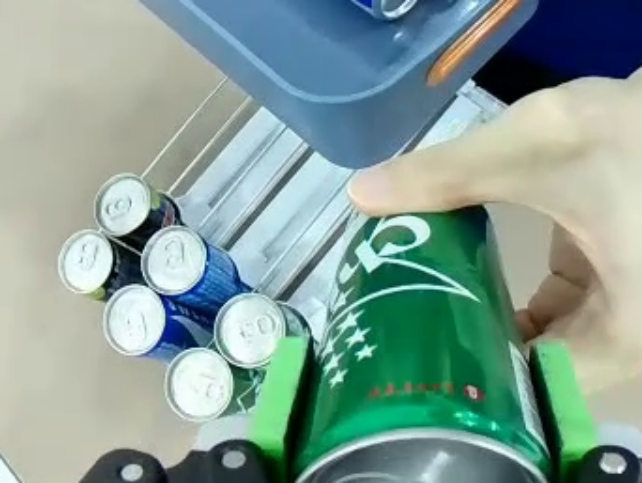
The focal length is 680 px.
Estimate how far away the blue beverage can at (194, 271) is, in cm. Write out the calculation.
True size ≈ 5.0 cm
Edge pixels: (174, 302), (212, 246)
Apparent size = √((212 − 174)² + (302 − 246)²) = 68 px
Distance from the camera = focal length × true size ÷ apparent size = 680 × 5.0 ÷ 68 = 50.0 cm
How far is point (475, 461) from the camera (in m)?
0.103
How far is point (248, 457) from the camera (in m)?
0.102
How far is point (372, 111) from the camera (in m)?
0.305
